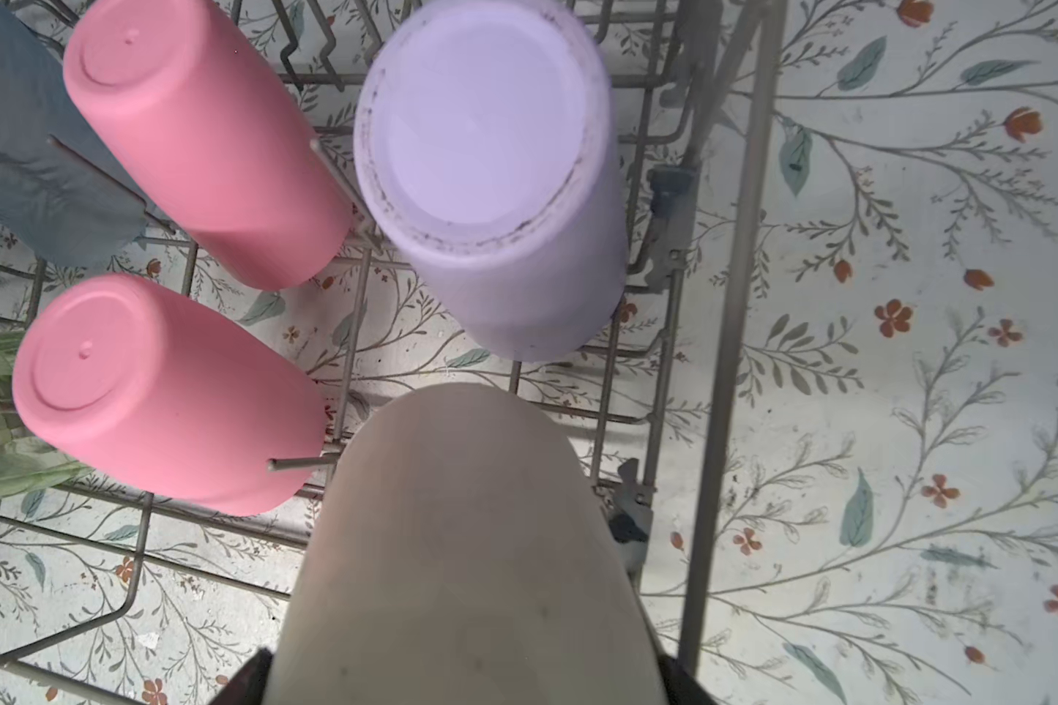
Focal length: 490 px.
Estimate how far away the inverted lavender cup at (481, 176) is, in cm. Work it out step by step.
Physical size ≈ 5.9 cm
Edge pixels: (359, 191), (617, 160)
Size in pixels = √((617 - 359)² + (191 - 160)²) = 260 px
Distance from the camera = focal length × physical size / size in pixels = 490 × 5.9 / 260 = 11.1 cm
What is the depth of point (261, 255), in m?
0.232
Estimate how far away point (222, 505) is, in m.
0.221
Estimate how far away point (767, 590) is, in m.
0.241
